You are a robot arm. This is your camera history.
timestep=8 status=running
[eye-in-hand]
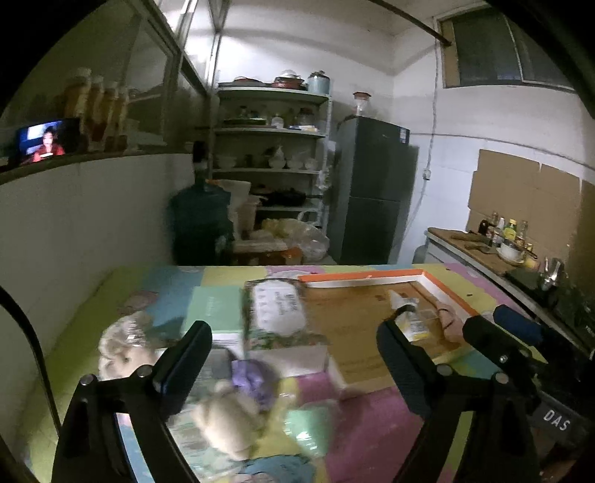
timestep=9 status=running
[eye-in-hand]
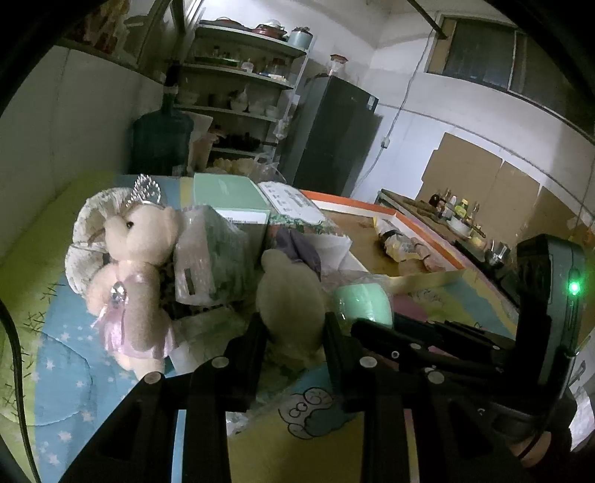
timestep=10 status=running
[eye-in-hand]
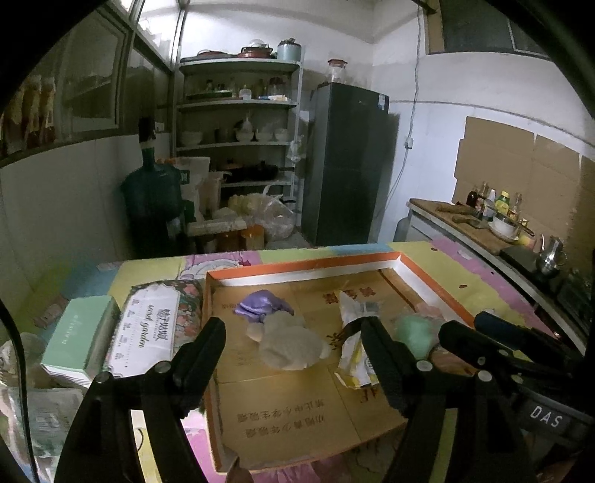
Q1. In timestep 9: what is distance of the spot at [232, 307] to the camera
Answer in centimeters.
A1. 15.9 centimetres

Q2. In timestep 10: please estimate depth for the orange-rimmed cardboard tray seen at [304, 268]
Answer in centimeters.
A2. 31.1 centimetres

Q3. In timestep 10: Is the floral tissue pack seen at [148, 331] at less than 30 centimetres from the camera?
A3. yes

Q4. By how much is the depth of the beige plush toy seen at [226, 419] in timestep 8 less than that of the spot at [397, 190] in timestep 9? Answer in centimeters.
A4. 171.7 centimetres

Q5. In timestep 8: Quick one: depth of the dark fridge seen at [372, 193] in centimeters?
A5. 191.9 centimetres

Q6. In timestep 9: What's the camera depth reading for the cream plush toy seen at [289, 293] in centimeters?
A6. 11.3 centimetres

